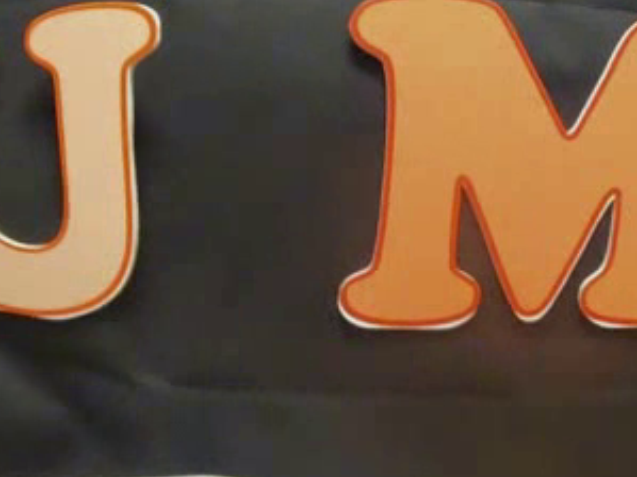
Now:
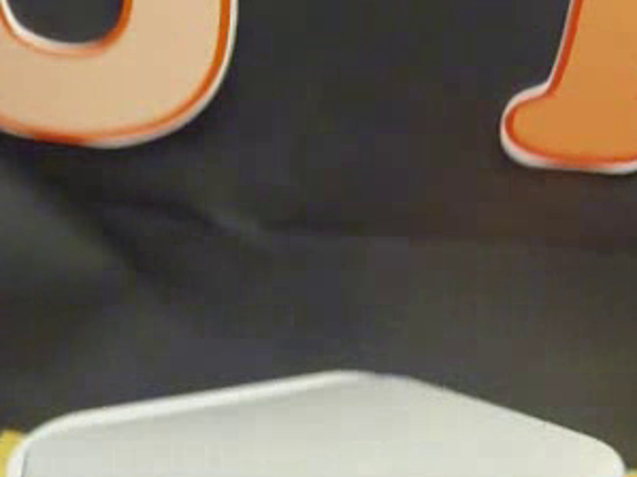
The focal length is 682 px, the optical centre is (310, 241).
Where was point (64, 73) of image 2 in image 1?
[24, 264]
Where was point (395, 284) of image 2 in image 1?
[277, 428]
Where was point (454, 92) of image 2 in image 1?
[303, 273]
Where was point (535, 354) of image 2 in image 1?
out of view
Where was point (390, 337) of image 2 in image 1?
[281, 474]
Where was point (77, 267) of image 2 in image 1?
[34, 414]
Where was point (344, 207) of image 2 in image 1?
[229, 366]
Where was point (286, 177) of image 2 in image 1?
[184, 343]
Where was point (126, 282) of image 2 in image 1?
[72, 427]
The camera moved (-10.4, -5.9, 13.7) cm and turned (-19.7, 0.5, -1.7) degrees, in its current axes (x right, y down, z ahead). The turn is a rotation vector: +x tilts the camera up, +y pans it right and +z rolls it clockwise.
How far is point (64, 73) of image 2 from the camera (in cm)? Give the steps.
In image 1: (24, 264)
Lens distortion: too large to triangulate
Depth ≈ 42.9 cm
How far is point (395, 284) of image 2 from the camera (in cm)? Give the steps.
In image 1: (277, 428)
Lens distortion: too large to triangulate
Depth ≈ 51.2 cm
